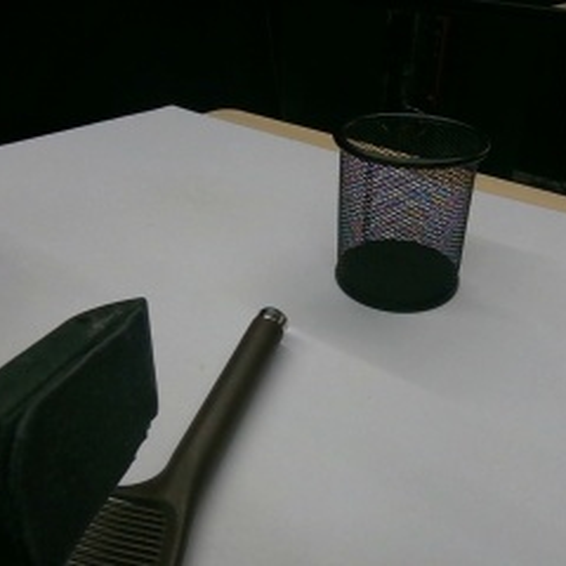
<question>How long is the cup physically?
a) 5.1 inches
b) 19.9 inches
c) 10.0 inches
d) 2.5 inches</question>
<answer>a</answer>
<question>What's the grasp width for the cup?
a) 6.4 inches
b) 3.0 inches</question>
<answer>b</answer>
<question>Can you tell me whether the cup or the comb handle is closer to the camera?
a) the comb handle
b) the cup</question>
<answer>a</answer>
